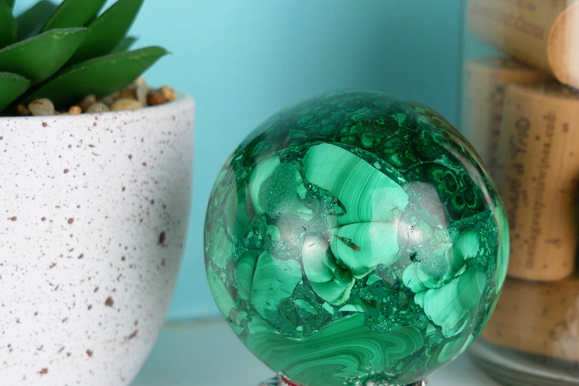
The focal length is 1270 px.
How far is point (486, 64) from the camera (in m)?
0.290
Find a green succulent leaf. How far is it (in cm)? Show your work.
Location: (99, 76)
Edges: (32, 98), (167, 52)
Span in pixels = √((167 - 32)² + (98 - 52)²) = 143 px
True span ≈ 2.9 cm
Depth = focal length × true span / span in pixels = 1270 × 2.9 / 143 = 25.8 cm
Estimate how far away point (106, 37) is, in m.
0.270
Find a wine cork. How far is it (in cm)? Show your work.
Location: (490, 100)
Edges: (476, 150), (502, 58)
Span in pixels = √((502 - 476)² + (150 - 58)²) = 96 px
True span ≈ 2.2 cm
Depth = focal length × true span / span in pixels = 1270 × 2.2 / 96 = 29.1 cm
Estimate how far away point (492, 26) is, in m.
0.288
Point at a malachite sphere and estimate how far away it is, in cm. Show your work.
Location: (355, 243)
Edges: (209, 205), (503, 278)
Span in pixels = √((503 - 209)² + (278 - 205)²) = 303 px
True span ≈ 5.5 cm
Depth = focal length × true span / span in pixels = 1270 × 5.5 / 303 = 23.1 cm
